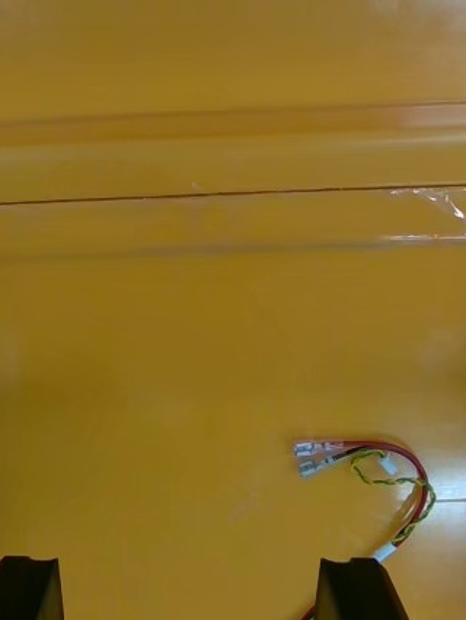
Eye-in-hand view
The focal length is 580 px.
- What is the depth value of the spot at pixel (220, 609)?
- 29.1 cm.
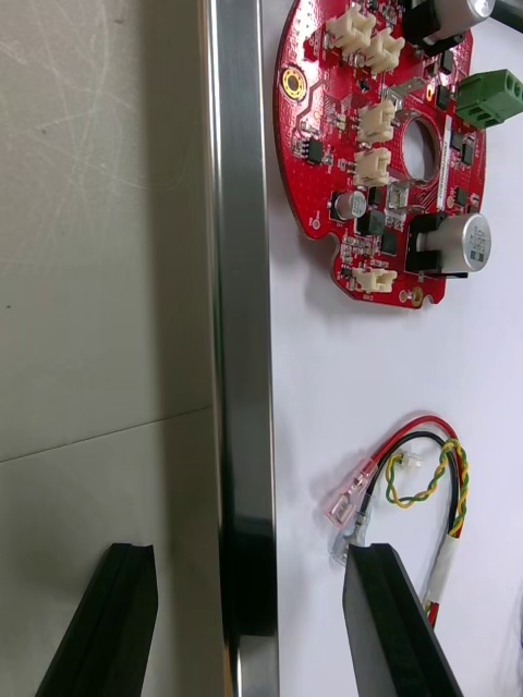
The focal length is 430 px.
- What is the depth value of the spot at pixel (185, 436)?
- 10.6 cm.
